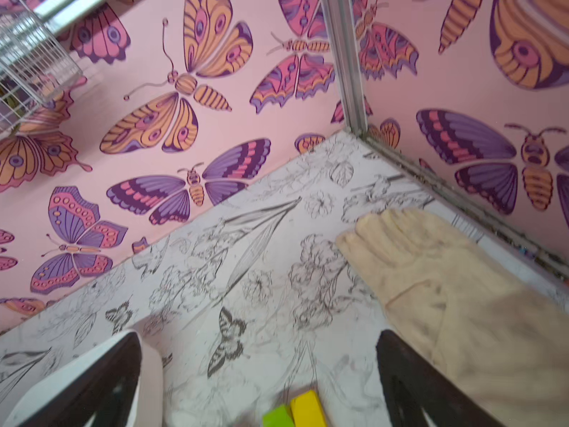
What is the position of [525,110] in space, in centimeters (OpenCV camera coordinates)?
(23.5, -9.4, 26.4)

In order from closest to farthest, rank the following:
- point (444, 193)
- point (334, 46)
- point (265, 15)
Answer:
point (444, 193) < point (265, 15) < point (334, 46)

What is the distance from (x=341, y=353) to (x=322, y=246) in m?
0.147

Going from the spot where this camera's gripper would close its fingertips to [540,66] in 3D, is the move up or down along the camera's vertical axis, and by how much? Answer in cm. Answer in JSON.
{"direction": "up", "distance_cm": 17.0}

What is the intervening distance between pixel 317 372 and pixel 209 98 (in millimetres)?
478

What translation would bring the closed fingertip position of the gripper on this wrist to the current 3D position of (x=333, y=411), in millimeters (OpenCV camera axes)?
(61, 147, 171)

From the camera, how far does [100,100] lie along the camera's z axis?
0.410 metres

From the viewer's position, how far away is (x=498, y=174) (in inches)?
12.82

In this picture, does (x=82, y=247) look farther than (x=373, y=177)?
Yes

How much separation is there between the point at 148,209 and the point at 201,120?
0.797 feet

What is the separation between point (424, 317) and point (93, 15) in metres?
0.616

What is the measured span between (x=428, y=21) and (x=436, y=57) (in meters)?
0.040

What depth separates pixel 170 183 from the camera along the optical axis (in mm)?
542

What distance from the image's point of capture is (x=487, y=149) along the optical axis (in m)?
0.324

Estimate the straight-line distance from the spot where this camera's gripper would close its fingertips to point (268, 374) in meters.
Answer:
0.256

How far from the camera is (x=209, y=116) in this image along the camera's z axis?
49.6cm

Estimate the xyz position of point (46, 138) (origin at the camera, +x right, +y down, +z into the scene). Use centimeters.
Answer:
(-45.6, -13.4, 40.8)

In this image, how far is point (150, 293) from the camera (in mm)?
470

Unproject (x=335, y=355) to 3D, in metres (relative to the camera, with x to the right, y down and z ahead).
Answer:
(0.059, 0.158, 0.299)

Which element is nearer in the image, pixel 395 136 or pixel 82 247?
pixel 395 136

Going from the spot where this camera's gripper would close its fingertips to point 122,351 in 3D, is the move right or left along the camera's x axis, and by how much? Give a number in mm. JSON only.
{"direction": "left", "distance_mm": 47}

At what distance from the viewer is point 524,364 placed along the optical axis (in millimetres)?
242

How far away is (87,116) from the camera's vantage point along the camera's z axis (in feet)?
1.367

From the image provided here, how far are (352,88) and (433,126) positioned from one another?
0.675ft

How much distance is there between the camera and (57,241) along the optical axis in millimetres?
519

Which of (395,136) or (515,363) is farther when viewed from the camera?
(395,136)

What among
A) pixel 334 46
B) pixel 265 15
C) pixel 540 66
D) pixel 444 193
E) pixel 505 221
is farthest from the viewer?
pixel 334 46
